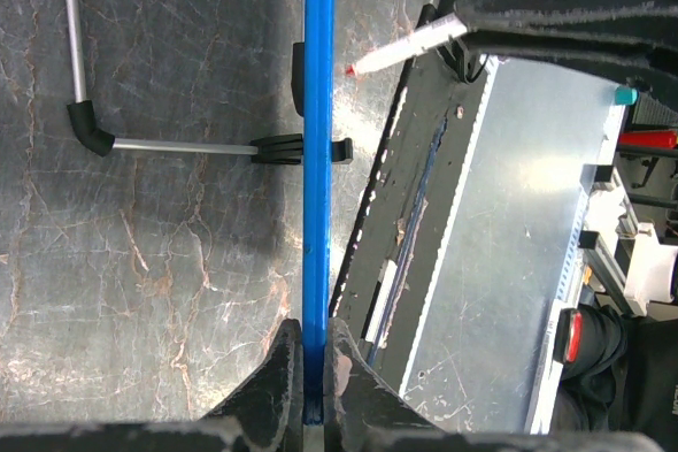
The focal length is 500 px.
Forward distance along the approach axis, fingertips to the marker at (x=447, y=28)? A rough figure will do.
The marker at (x=447, y=28): 14 cm.
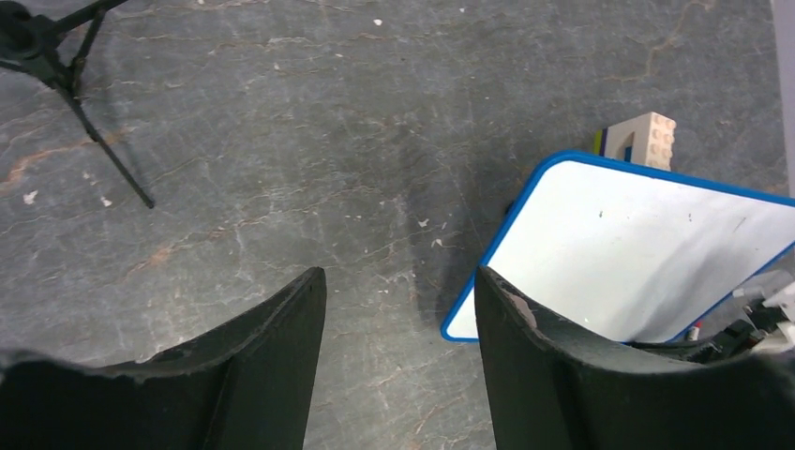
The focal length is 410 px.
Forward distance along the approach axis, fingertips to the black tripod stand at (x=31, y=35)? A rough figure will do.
The black tripod stand at (x=31, y=35): 16 cm.
